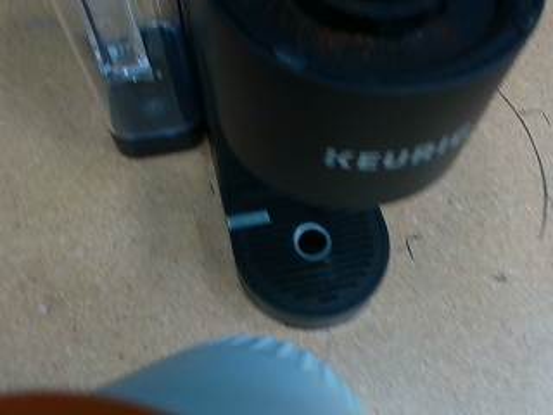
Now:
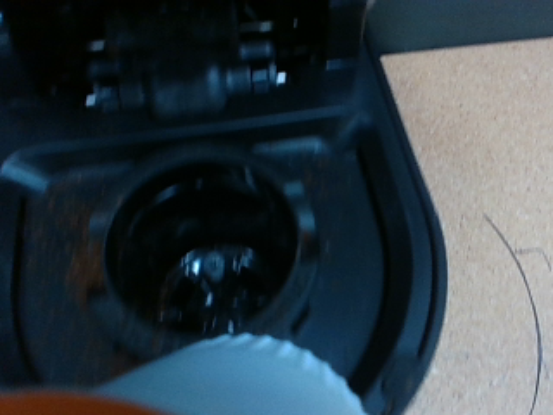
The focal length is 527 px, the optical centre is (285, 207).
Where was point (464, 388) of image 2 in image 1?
[484, 218]
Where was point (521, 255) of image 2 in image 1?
[524, 115]
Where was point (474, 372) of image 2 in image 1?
[491, 206]
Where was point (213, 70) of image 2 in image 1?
out of view
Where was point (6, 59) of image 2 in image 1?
out of view
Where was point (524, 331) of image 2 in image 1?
[531, 173]
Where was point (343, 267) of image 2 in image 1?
out of view
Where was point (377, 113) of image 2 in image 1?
out of view
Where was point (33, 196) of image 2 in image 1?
out of view
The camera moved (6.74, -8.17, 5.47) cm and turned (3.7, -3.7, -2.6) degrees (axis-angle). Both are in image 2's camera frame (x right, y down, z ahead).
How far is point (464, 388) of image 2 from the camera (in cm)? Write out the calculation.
Same point in image 1: (484, 218)
Lens distortion: small
Without the rotation = (484, 218) rotated by (-3.7, 3.7, 2.6) degrees = (523, 263)
Parallax in y = 263 - 388 = -125 px
Pixels from centre = 263 - 207 = 56 px
Depth = (focal length * move down - pixels from centre * move ahead) / parallax = (527 * (-8.17) - 56 * 5.47) / (-125) = (-4305.59 - 306.32) / (-125) = -4611.91 / (-125) = 36.9 cm
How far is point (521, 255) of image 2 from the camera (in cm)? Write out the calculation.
Same point in image 1: (524, 115)
Lens distortion: small
Without the rotation = (524, 115) rotated by (-3.7, 3.7, 2.6) degrees = (567, 159)
Parallax in y = 159 - 255 = -96 px
Pixels from centre = 159 - 207 = -48 px
Depth = (focal length * move down - pixels from centre * move ahead) / parallax = (527 * (-8.17) - (-48) * 5.47) / (-96) = (-4305.59 - (-262.56)) / (-96) = -4043.03 / (-96) = 42.1 cm
